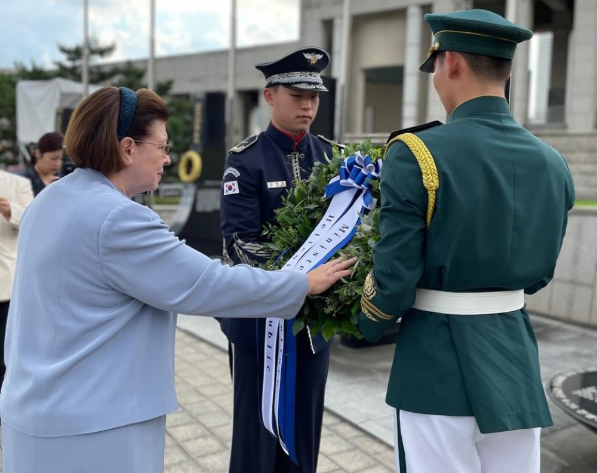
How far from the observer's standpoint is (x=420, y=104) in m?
25.9

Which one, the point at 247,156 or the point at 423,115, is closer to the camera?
the point at 247,156

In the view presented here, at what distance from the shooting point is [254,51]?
3541 cm

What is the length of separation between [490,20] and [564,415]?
3.30 meters

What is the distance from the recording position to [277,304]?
1.72m

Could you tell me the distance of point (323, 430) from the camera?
12.2ft

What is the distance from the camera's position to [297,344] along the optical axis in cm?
246

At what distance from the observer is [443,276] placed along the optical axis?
5.28 feet

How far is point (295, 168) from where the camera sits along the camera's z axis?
268 centimetres

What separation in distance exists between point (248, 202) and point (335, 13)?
27.8 metres

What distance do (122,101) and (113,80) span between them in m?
37.0

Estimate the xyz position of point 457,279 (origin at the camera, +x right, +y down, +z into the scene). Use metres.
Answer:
(0.42, 0.11, 1.60)

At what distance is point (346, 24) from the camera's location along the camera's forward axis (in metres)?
12.5

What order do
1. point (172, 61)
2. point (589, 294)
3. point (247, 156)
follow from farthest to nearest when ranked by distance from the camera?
point (172, 61) > point (589, 294) > point (247, 156)

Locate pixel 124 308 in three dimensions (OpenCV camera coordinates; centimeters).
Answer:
(-45, 18, 155)

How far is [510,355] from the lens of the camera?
167cm

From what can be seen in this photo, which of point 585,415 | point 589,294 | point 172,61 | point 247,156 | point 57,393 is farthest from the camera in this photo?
point 172,61

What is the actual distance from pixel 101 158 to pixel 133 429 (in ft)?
2.35

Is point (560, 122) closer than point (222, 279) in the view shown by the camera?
No

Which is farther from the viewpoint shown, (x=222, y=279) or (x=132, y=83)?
(x=132, y=83)

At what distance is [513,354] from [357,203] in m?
0.67

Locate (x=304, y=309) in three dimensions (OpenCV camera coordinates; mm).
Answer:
(19, 239, 1972)

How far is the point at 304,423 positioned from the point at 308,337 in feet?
1.44
